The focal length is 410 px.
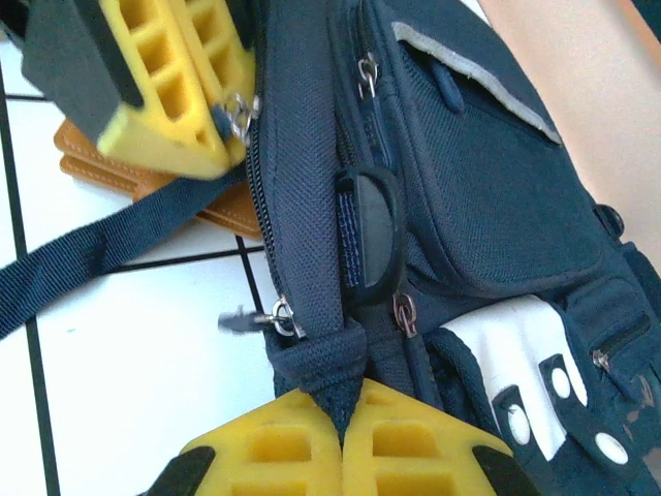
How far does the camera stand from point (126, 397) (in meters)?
0.18

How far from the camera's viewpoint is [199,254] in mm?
218

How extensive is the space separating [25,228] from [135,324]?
6.6 centimetres

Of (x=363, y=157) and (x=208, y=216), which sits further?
(x=208, y=216)

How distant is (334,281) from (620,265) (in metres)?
0.31

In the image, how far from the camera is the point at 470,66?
196 millimetres

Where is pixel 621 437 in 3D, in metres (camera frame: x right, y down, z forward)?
(0.143, 0.091, 0.199)

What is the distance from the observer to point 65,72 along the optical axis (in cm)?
11.3

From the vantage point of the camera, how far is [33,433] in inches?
6.23

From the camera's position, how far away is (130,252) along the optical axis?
0.645 ft

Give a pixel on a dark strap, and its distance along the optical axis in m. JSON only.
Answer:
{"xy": [93, 264], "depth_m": 0.185}

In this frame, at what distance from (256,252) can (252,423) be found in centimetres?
16.8

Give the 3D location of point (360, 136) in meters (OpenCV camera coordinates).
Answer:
(0.011, -0.040, 0.141)

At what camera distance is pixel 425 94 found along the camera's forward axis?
0.17 meters

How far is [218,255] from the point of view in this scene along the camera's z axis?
0.732 feet

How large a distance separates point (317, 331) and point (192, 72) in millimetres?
84

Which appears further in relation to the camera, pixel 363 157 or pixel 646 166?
pixel 646 166

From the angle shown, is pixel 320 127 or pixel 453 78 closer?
pixel 320 127
